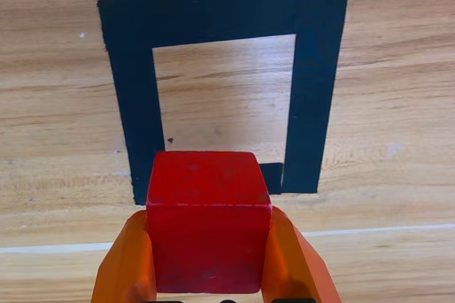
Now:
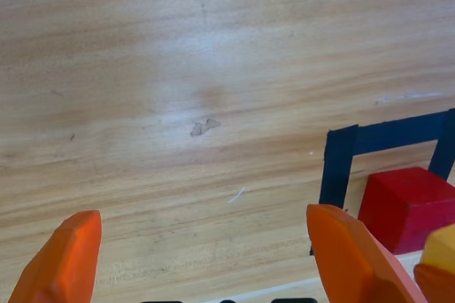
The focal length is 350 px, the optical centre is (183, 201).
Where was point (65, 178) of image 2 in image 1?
out of view
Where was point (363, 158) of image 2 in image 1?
[171, 53]
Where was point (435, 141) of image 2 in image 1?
[291, 38]
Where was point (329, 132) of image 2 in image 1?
[99, 1]
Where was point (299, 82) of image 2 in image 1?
out of view
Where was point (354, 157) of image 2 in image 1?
[155, 50]
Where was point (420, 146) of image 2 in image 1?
[265, 44]
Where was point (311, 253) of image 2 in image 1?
[137, 202]
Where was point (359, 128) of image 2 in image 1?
out of view
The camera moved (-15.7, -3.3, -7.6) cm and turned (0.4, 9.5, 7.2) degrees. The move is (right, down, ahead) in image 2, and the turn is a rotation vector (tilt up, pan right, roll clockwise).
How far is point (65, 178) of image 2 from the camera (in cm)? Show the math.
In image 1: out of view, so can't triangulate
Depth by eye ≈ 19.5 cm
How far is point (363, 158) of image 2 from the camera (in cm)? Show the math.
In image 1: (171, 53)
Lens distortion: small
Without the rotation = (171, 53) rotated by (-0.4, -9.5, -7.2) degrees = (93, 59)
Disparity in x = 93 − 363 = -270 px
Pixels from centre = 93 − 183 = -90 px
Depth = (focal length × move right − pixels from centre × move ahead) / disparity = (350 × (-15.7) − (-90) × (-7.6)) / (-270) = (-5495 − 684) / (-270) = -6179 / (-270) = 22.9 cm
